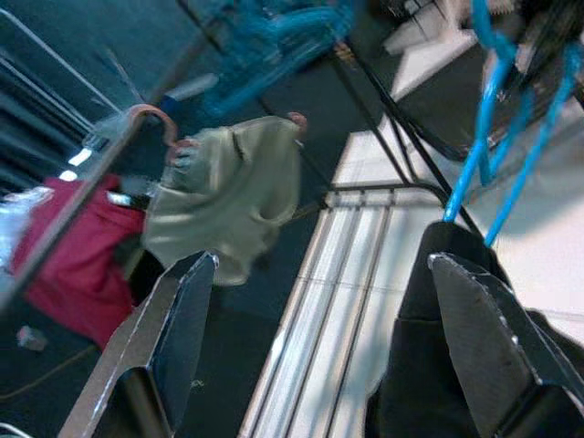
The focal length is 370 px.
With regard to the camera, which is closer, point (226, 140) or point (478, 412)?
point (478, 412)

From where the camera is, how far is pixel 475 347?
8.5 centimetres

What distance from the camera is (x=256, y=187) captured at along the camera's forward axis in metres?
0.591

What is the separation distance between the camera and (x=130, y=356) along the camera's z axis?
0.068 meters

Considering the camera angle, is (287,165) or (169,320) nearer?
(169,320)

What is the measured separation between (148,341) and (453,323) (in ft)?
0.245

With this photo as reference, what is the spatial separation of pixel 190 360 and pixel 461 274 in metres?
0.069

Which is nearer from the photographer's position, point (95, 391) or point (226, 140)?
point (95, 391)

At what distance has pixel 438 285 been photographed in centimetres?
10.8

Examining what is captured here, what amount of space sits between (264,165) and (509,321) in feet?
1.738

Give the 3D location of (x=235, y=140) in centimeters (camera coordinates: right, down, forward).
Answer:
(-8.9, -11.5, 55.4)

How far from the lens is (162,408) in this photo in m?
0.069

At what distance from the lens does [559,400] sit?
6.4cm

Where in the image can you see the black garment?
[437,366]

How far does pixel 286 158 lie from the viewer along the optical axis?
23.94 inches

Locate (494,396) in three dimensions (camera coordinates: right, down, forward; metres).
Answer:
(0.042, 0.037, 0.077)

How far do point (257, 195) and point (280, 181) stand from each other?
47 mm

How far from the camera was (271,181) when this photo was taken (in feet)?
1.979
